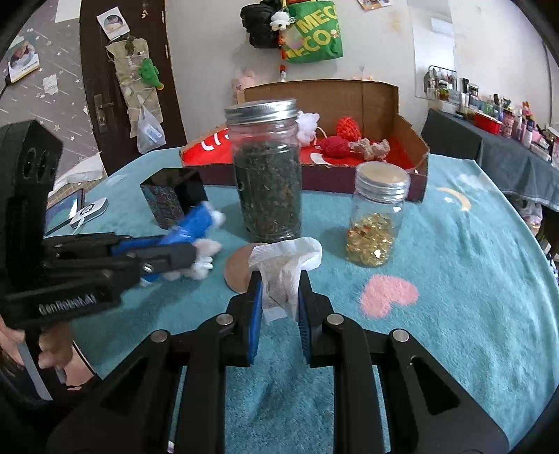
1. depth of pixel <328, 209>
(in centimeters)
24.1 centimeters
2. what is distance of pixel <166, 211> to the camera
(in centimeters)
22.1 centimeters
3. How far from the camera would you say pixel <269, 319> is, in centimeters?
11.2 centimeters
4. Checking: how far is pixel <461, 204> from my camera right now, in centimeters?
22.0 centimeters
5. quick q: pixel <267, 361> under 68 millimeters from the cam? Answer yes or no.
No
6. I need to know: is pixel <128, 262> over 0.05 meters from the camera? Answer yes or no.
Yes
